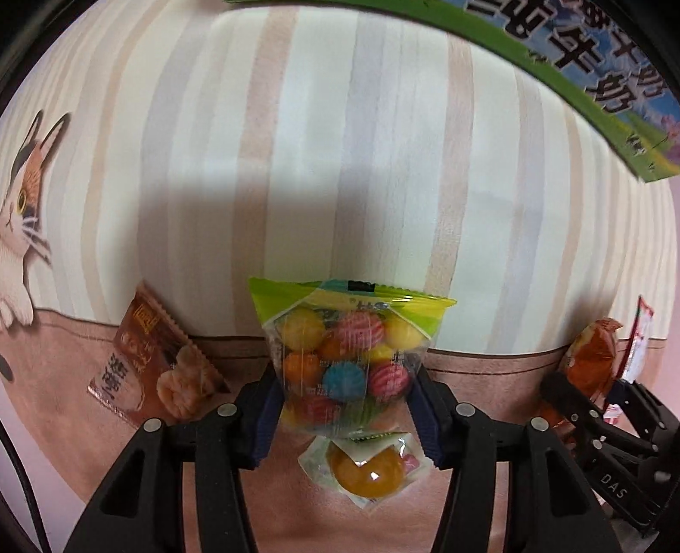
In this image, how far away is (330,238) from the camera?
0.339ft

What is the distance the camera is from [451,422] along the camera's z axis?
0.236 ft

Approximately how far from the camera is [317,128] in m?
0.091

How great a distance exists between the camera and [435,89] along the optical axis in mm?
84

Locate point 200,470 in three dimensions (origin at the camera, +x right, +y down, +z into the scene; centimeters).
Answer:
(-3.7, 4.9, 4.7)

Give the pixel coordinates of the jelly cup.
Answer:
(368, 468)

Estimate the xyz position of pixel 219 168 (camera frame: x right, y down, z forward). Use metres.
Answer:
(-0.050, -0.045, 0.095)

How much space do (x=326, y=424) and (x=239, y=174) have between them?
0.352ft

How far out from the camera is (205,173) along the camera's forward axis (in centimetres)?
9.5

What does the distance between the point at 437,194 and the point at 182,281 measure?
11.9 cm

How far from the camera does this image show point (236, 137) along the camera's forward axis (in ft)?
0.300

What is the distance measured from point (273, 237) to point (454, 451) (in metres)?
0.101

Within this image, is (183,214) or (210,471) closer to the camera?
(210,471)

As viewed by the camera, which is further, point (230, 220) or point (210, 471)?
point (230, 220)

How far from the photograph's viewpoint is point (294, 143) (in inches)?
3.66

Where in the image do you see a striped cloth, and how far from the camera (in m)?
(384, 125), 0.090 m

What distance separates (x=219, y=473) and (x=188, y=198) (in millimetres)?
104

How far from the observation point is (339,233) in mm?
103
